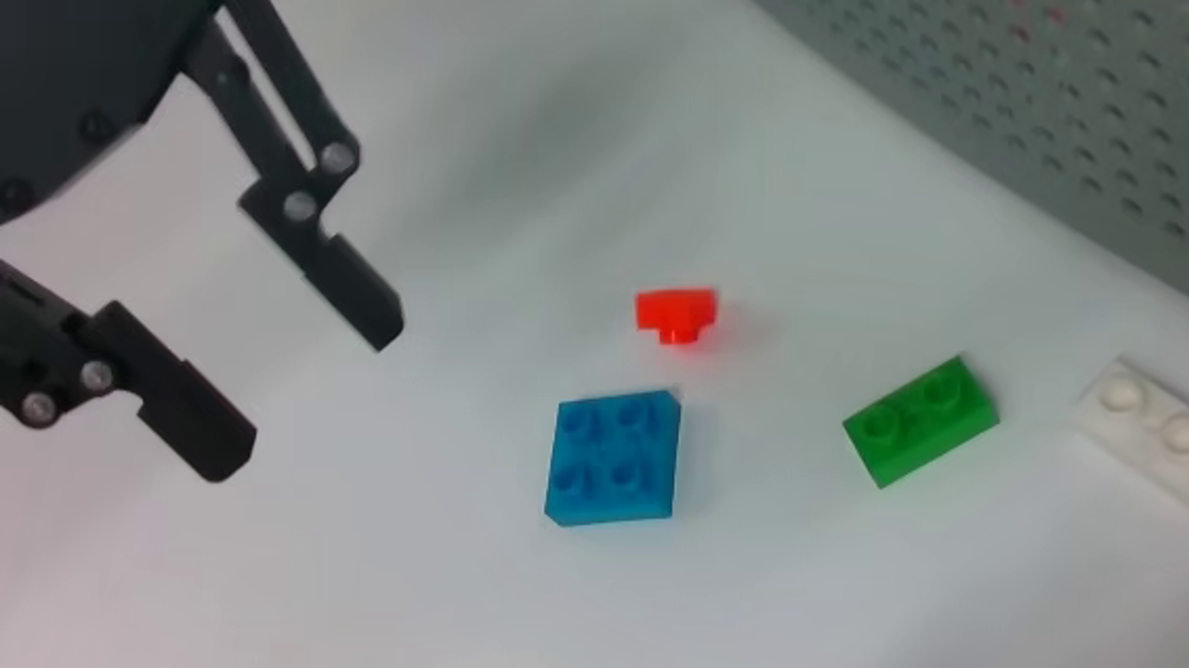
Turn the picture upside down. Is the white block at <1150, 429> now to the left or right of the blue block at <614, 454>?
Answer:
left
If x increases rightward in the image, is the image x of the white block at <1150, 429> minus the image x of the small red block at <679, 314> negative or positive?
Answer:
positive
